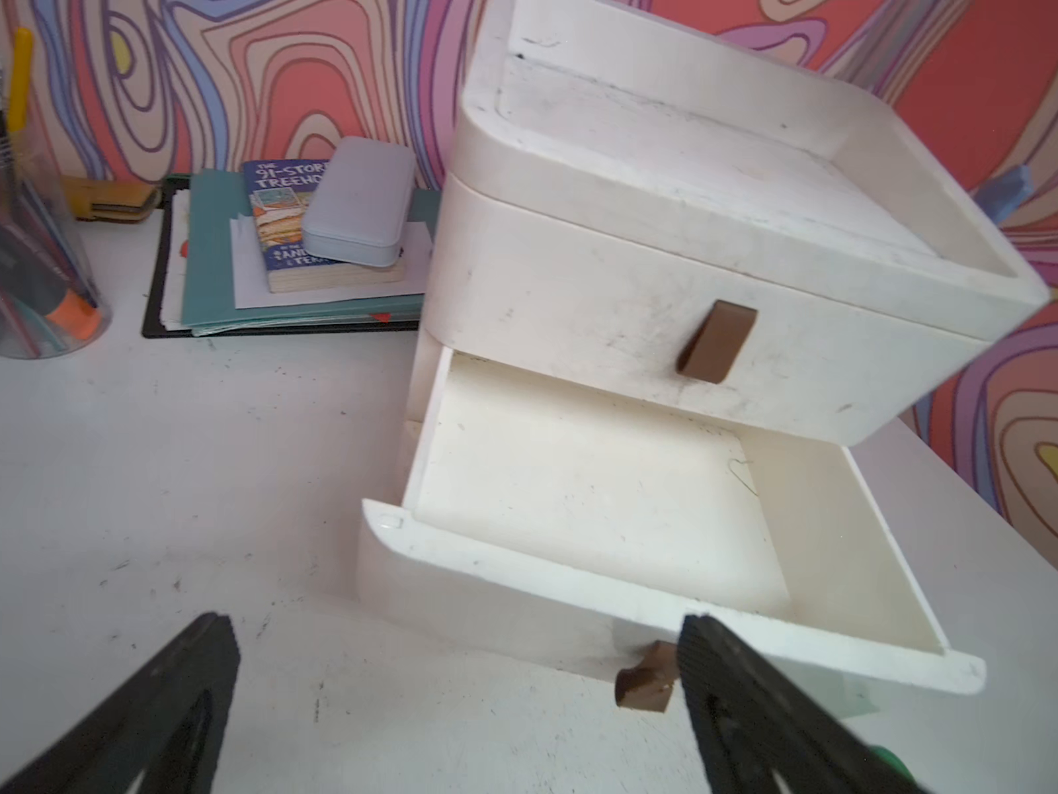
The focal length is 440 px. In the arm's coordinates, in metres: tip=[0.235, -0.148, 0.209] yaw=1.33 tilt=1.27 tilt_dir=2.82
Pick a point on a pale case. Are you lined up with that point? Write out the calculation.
Pale case: pixel (359, 200)
Going straight down, the gripper lands at: (378, 774)
Gap right in the picture ≈ -0.085 m
Gap up in the picture ≈ 0.400 m
Picture right, in the arm's axes = (cos(yaw), sin(yaw)) = (cos(1.33), sin(1.33)) = (0.238, 0.971)
Picture up, in the arm's axes = (-sin(yaw), cos(yaw)) = (-0.971, 0.238)
Move = gap right × picture right + gap up × picture up = -0.085 × (0.238, 0.971) + 0.400 × (-0.971, 0.238) = (-0.409, 0.013) m
New position = tip + move = (0.235, -0.148) + (-0.409, 0.013) = (-0.174, -0.135) m
Length of the move = √((-0.409)² + 0.013²) = 0.409 m
Lined up (within 0.02 m)? 0.409 ≥ 0.02, so no
